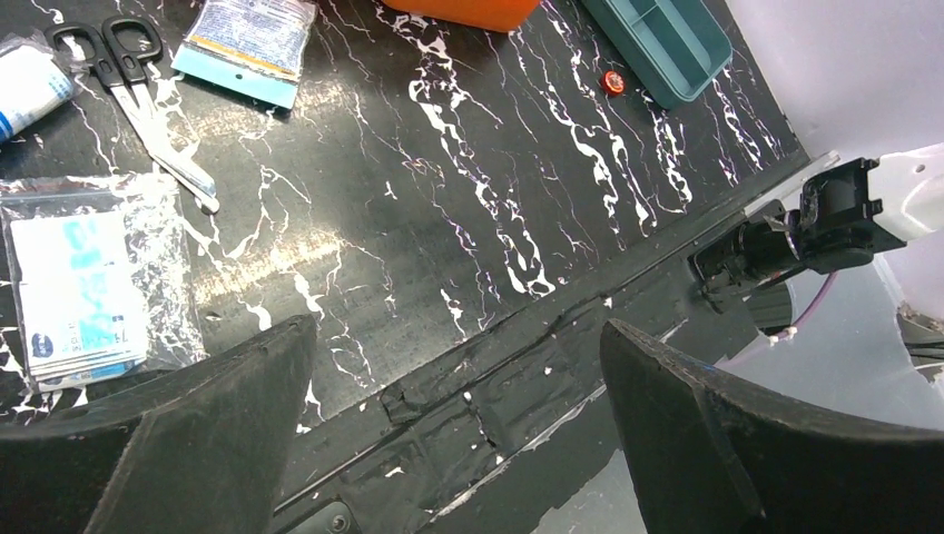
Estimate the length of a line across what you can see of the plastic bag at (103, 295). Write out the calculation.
Real size ~ 12.2 cm
Endpoints: (84, 178), (117, 375)
Size in pixels = sqrt((117 - 84)**2 + (375 - 178)**2) = 200 px
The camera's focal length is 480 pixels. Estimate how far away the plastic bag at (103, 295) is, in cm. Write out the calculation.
Depth = focal length * real size / size in pixels = 480 * 12.2 / 200 = 29.3 cm
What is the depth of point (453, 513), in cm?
34.3
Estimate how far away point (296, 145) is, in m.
0.353
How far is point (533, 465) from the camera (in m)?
0.377
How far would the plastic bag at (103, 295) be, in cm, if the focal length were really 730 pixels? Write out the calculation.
Depth = focal length * real size / size in pixels = 730 * 12.2 / 200 = 44.5 cm
